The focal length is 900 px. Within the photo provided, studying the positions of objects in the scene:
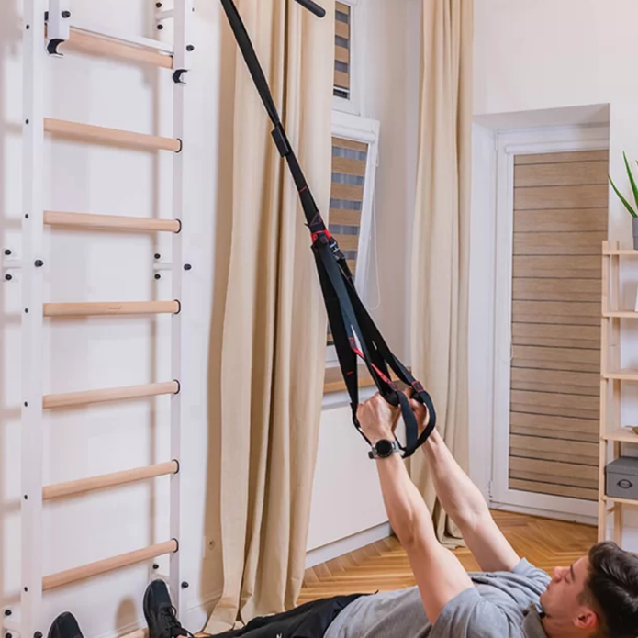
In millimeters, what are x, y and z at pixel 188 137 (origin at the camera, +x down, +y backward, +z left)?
(-623, -3074, 447)

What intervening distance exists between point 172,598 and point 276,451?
0.62 meters

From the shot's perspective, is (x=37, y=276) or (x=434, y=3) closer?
(x=37, y=276)

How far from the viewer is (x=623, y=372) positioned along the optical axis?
404 centimetres

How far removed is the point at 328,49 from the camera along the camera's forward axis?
3418 millimetres

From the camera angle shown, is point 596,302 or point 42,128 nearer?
point 42,128

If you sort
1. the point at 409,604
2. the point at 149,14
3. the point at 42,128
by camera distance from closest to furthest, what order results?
the point at 409,604 < the point at 42,128 < the point at 149,14

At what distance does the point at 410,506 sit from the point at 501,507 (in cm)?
317

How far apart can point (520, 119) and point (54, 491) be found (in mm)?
3076

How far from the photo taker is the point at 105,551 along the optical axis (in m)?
2.83

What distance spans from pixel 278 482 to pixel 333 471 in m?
0.72

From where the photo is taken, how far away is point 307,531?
11.6 feet

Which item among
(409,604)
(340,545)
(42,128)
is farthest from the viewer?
(340,545)

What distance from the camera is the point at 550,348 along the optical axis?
4731mm

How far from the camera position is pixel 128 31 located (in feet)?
9.40

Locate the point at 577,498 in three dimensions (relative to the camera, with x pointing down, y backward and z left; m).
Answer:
(0.93, -4.65, -1.33)

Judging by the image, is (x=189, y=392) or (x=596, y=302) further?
(x=596, y=302)

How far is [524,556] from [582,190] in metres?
1.86

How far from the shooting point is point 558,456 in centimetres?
471

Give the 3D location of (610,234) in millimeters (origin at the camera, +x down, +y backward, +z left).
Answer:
(-385, -4092, -1331)

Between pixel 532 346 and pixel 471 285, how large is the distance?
0.47 metres

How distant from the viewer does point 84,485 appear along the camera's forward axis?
2.60m

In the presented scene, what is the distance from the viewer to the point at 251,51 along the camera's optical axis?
2565 millimetres
